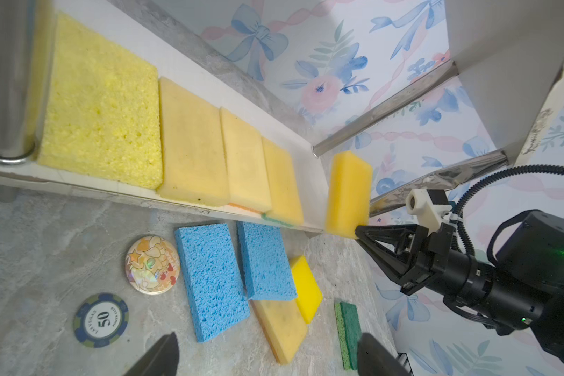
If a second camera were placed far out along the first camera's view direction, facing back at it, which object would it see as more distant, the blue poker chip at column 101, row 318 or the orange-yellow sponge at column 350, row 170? the blue poker chip
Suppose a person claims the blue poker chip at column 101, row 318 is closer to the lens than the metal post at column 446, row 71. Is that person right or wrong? right
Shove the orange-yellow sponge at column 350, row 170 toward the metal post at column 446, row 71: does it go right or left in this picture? right
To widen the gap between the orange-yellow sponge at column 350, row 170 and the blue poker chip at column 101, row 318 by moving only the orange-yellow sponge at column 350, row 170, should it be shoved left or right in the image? right
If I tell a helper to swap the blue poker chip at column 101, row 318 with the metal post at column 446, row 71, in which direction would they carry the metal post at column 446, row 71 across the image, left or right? left
